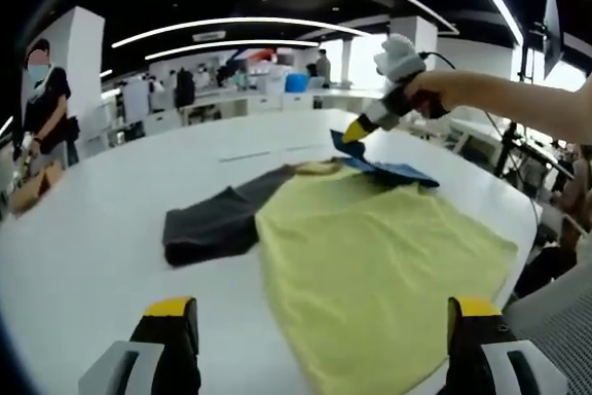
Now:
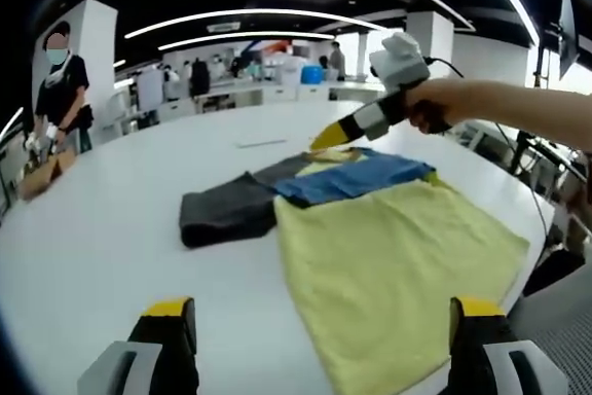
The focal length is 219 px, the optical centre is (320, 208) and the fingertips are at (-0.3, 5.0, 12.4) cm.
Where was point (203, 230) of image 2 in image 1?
[186, 247]
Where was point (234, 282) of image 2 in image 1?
[218, 300]
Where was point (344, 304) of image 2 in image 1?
[327, 320]
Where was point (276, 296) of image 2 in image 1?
[259, 314]
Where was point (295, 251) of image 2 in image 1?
[277, 267]
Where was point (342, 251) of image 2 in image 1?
[324, 265]
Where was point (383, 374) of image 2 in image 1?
[368, 388]
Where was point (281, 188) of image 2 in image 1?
[263, 203]
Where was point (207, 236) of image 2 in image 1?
[190, 253]
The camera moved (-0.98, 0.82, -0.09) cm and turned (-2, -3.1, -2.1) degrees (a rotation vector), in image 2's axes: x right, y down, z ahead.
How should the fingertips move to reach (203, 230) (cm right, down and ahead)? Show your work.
In image 1: (186, 247)
Lens distortion: too large to triangulate
Depth by eye ≈ 24.0 cm
Right of the camera ≈ -14.4 cm
Down from the camera ≈ 2.6 cm
Offset = (right, down, depth) - fingertips = (-14.4, 2.6, 24.0) - (-0.3, 5.0, 12.4) = (-14.1, -2.4, 11.6) cm
Would the fingertips close on that exact spot? no
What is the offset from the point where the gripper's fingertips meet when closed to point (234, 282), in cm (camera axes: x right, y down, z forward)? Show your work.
In image 1: (218, 300)
Lens distortion: too large to triangulate
Depth by eye ≈ 20.2 cm
Right of the camera ≈ -8.8 cm
Down from the camera ≈ 7.5 cm
Offset = (right, down, depth) - fingertips = (-8.8, 7.5, 20.2) - (-0.3, 5.0, 12.4) = (-8.5, 2.5, 7.8) cm
Would the fingertips close on that exact spot? no
